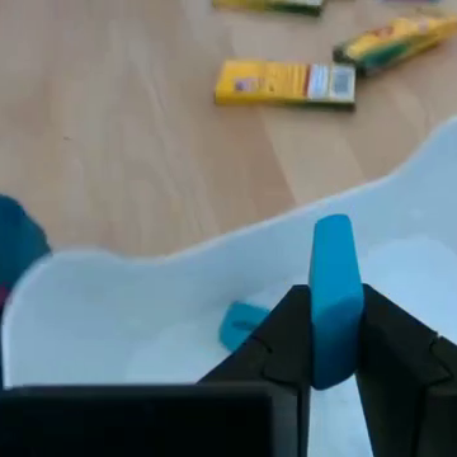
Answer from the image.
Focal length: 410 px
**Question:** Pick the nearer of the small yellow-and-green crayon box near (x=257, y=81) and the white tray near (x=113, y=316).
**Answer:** white tray

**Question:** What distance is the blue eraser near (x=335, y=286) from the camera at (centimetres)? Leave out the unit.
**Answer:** 9.0

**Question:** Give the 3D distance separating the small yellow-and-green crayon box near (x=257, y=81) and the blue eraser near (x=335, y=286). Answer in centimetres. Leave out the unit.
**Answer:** 23.0

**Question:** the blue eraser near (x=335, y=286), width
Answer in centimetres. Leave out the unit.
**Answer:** 1.1

